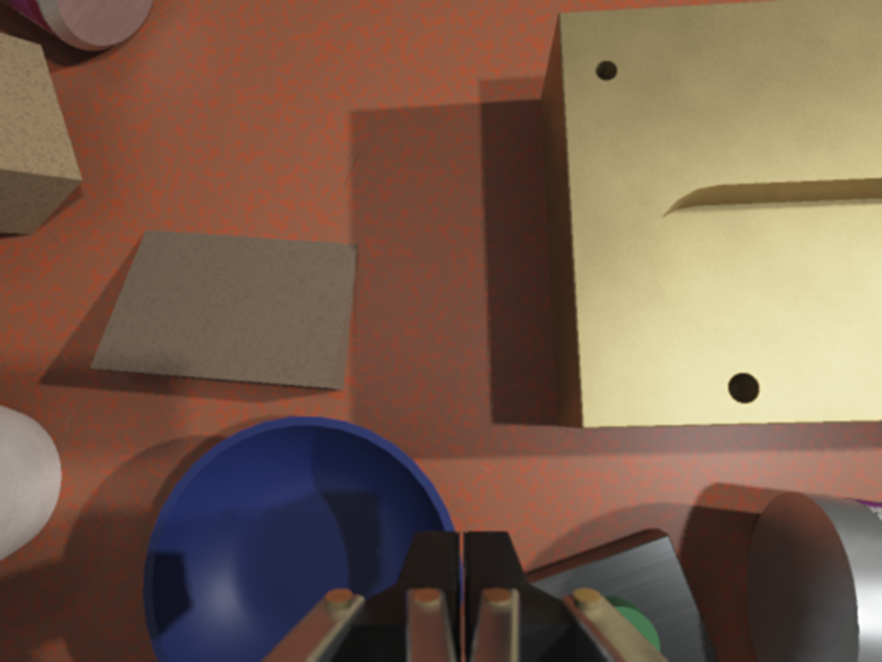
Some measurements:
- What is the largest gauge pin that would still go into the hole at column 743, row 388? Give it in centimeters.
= 0.9
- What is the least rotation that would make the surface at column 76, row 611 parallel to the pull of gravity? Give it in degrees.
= 90
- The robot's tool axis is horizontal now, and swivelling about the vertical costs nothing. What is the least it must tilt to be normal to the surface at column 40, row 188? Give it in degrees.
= 0
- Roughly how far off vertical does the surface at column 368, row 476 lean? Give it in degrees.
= 47
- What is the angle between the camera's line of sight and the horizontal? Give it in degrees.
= 81
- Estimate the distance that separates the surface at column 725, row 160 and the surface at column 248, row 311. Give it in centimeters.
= 16.7
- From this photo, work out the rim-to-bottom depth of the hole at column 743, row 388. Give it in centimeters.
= 1.4
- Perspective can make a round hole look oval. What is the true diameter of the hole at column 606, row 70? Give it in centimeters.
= 0.7
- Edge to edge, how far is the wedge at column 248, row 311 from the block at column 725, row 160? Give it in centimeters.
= 7.3
